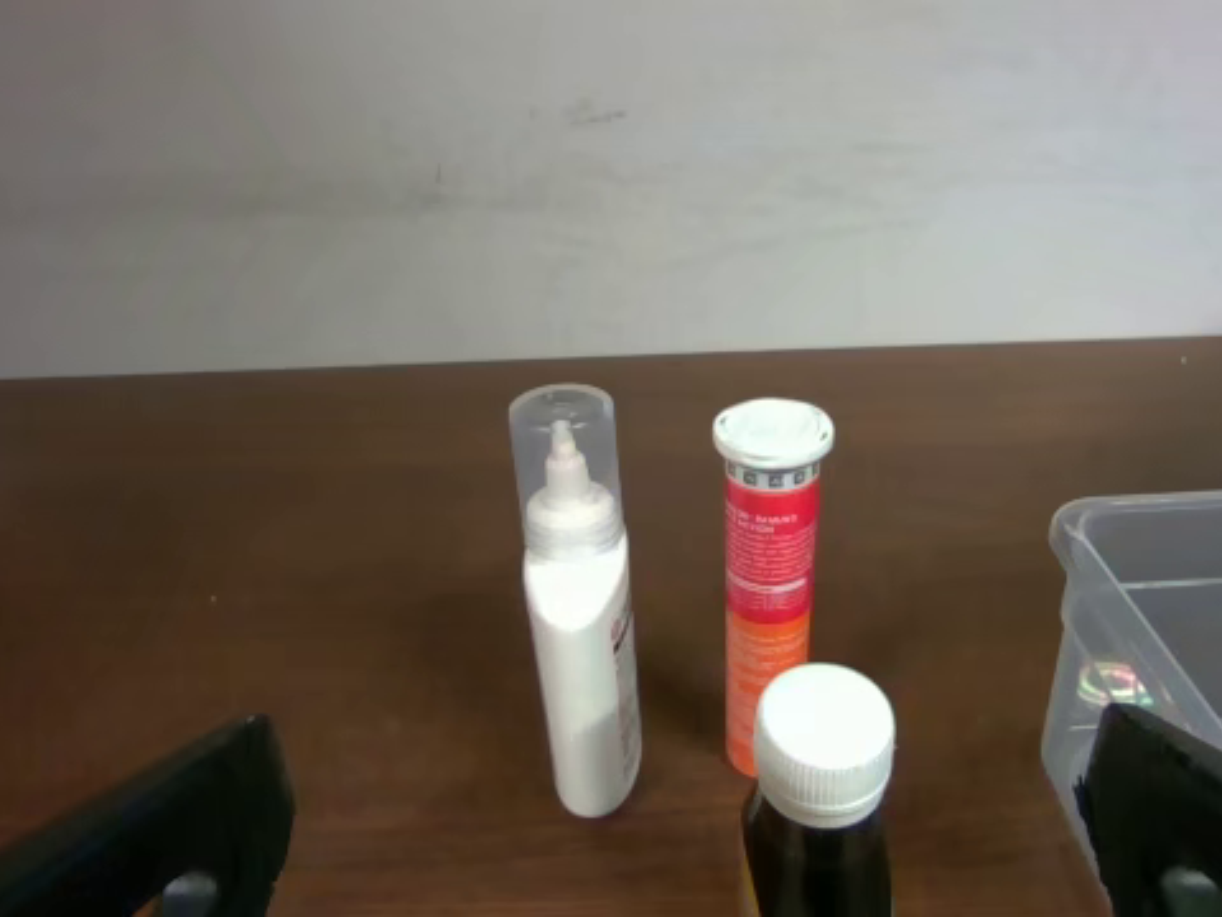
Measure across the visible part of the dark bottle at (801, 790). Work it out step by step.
True size ≈ 2.8 cm
Edges: (753, 790), (881, 792)
Size in the image = √((881 - 753)² + (792 - 790)²) = 128 px
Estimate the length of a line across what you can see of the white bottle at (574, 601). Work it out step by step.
True size ≈ 2.9 cm
Edges: (529, 605), (628, 598)
Size in the image = √((628 - 529)² + (605 - 598)²) = 99 px
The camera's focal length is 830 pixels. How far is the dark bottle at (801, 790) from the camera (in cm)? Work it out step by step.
Distance from the camera = focal length · true size / size in the image = 830 · 2.8 / 128 = 18.2 cm
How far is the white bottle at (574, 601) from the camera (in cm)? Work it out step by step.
Distance from the camera = focal length · true size / size in the image = 830 · 2.9 / 99 = 24.3 cm
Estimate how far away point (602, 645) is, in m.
0.244
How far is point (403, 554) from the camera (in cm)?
42.1
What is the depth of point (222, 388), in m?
0.597
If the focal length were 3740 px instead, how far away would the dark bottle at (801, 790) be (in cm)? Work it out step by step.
Distance from the camera = focal length · true size / size in the image = 3740 · 2.8 / 128 = 81.8 cm
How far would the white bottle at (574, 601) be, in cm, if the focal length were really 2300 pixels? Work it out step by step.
Distance from the camera = focal length · true size / size in the image = 2300 · 2.9 / 99 = 67.4 cm
